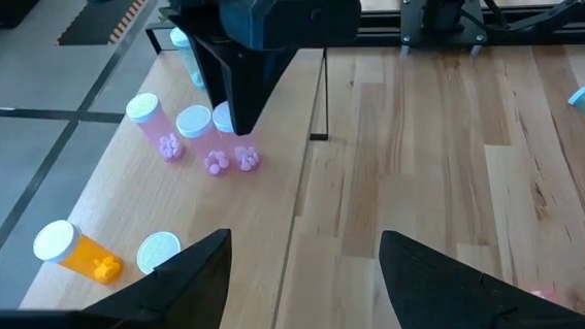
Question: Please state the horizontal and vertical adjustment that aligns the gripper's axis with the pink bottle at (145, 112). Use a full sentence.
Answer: To line the gripper up with the pink bottle at (145, 112) in its own frame, it should move 0.12 m left and 0.02 m up.

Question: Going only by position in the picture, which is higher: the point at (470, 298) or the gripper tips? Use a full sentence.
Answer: The gripper tips are higher in the picture.

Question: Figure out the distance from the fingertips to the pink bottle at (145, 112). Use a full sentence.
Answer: The distance separating the pink bottle at (145, 112) from the fingertips is 0.21 m.

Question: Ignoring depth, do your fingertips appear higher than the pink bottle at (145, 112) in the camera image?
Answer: No.

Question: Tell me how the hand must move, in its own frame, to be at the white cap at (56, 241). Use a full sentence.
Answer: The hand-frame displacement from the fingertips to the white cap at (56, 241) is 0.15 m left, 0.05 m down and 0.09 m forward.

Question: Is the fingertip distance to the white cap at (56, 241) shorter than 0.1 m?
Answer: No.

